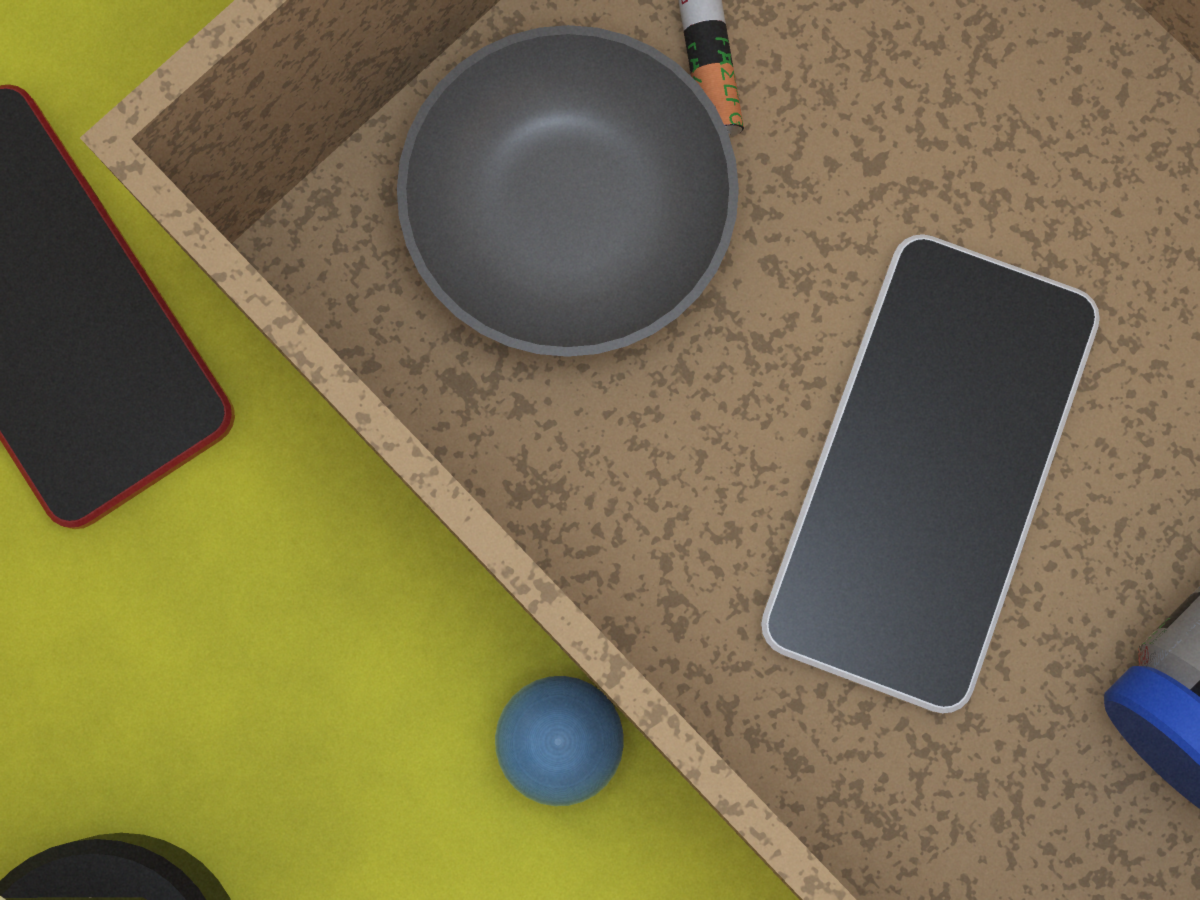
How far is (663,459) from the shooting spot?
1.893 feet

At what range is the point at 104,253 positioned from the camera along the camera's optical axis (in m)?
0.58

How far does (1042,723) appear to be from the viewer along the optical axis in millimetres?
565

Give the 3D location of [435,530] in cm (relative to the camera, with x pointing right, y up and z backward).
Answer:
(-5.4, -2.6, -57.7)

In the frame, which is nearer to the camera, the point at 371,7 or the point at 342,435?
the point at 371,7

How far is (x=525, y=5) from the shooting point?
599 millimetres

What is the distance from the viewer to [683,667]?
22.34 inches

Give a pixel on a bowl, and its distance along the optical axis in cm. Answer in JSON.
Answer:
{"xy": [567, 190], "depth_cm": 58.6}

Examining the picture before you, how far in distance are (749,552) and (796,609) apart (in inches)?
0.98

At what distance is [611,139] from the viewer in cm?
58.8

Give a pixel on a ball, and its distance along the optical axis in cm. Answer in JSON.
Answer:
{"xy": [559, 741], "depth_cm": 52.8}

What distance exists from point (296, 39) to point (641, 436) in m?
0.17

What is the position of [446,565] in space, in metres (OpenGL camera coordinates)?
(-0.050, -0.037, -0.575)

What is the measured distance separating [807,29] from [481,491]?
0.19 metres

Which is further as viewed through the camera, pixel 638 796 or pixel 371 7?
pixel 638 796

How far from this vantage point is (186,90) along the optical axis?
474mm

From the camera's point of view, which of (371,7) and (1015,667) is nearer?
(371,7)

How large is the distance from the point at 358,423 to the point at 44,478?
0.16m

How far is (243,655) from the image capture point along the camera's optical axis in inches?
22.48
